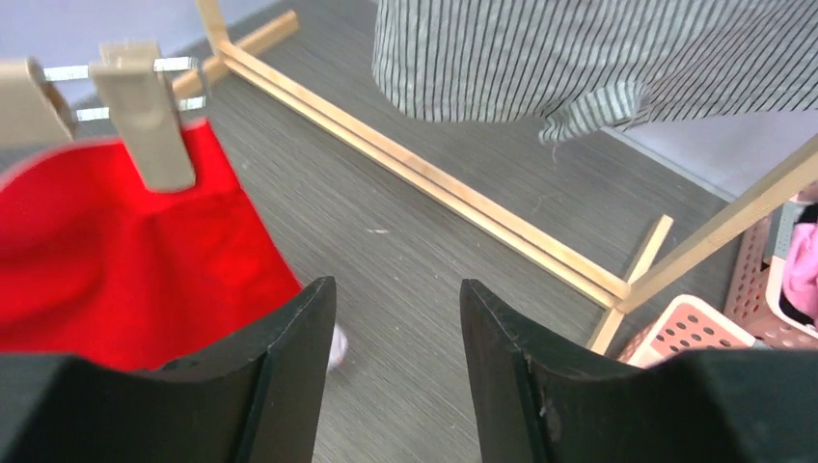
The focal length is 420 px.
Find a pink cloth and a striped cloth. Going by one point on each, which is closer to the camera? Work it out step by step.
Pink cloth: pixel (802, 256), depth ~ 38.8 cm
Striped cloth: pixel (594, 65), depth ~ 24.9 cm
Depths: 24.9 < 38.8
Answer: striped cloth
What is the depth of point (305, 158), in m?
0.52
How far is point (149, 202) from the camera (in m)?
0.20
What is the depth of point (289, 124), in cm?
54.5
